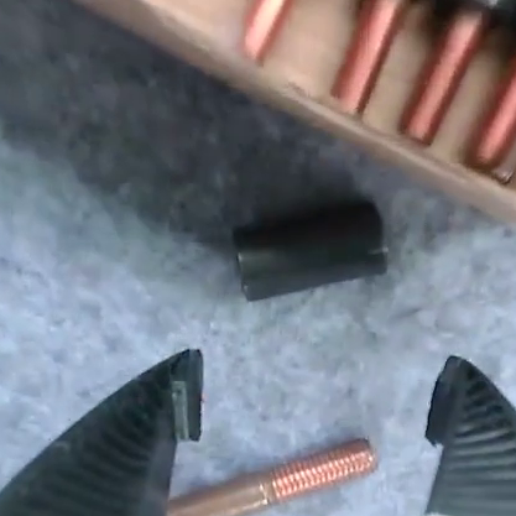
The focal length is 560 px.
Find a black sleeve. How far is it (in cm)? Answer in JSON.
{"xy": [308, 250], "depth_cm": 13.1}
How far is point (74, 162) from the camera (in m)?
0.142
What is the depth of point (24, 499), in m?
0.080
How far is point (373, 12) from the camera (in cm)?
13.0
